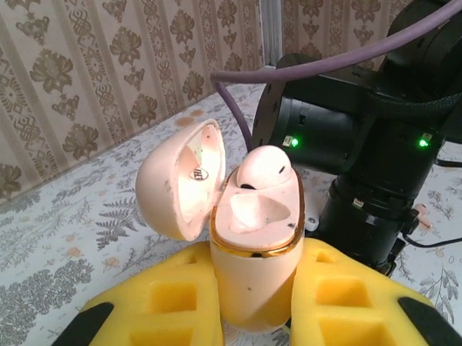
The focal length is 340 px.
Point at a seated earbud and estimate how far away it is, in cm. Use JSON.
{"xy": [265, 167], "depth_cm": 9.5}
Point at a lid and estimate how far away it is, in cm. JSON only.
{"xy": [174, 204], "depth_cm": 6.9}
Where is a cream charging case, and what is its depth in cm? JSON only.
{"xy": [251, 208], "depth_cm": 8.6}
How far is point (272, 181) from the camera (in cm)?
9.3
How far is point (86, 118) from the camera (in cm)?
62.0
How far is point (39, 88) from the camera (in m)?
0.547
